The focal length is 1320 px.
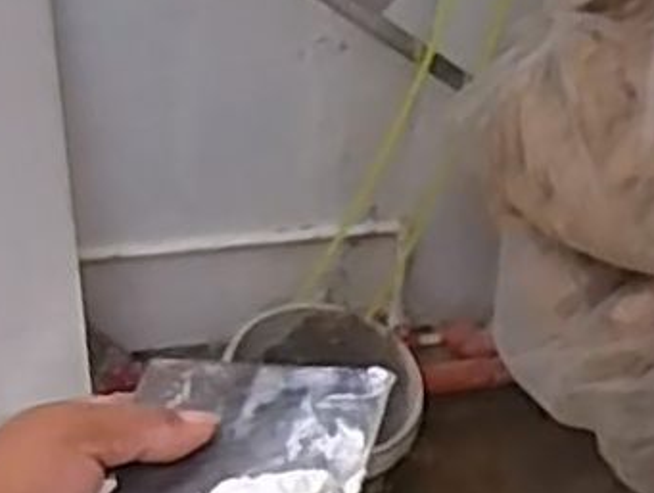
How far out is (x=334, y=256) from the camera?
8.692 ft

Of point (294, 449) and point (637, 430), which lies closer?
point (294, 449)

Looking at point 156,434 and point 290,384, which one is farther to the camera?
point 290,384

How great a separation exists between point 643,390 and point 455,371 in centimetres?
93.4

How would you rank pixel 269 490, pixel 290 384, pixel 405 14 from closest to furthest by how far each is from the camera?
pixel 269 490 → pixel 290 384 → pixel 405 14

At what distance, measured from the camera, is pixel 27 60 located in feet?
7.034

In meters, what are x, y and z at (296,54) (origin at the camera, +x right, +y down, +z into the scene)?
(-0.053, -0.326, 2.244)

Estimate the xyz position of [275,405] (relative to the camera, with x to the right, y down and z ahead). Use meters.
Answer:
(-0.021, 0.065, 0.538)

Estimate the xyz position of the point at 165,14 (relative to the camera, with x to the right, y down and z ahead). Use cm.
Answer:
(-26.5, -38.2, 215.2)

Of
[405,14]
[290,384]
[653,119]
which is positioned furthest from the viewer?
[405,14]

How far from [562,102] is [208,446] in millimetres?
1517

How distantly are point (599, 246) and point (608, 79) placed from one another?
0.236m

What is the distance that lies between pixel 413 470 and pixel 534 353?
0.772 meters

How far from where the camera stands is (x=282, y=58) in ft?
7.374

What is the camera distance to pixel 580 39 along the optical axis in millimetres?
1959

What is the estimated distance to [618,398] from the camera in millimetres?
1902

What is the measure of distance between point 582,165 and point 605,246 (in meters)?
0.123

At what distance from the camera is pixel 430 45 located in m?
2.259

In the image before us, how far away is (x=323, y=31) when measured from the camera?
2215 millimetres

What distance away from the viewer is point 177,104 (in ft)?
7.595

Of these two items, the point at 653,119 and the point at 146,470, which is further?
the point at 653,119

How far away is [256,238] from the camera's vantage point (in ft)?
8.502

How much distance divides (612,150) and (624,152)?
23 millimetres
